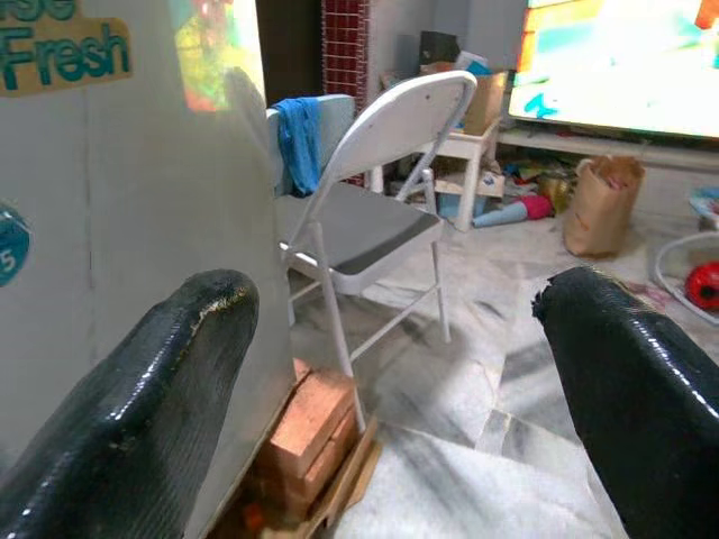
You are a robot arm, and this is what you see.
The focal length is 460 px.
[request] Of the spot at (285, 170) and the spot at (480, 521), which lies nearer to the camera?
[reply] The spot at (480, 521).
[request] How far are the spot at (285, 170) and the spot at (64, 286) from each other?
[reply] ~77.1 cm.
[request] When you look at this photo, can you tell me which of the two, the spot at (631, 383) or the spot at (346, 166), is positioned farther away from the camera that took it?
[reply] The spot at (346, 166).
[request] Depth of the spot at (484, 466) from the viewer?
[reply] ~95.1 cm.
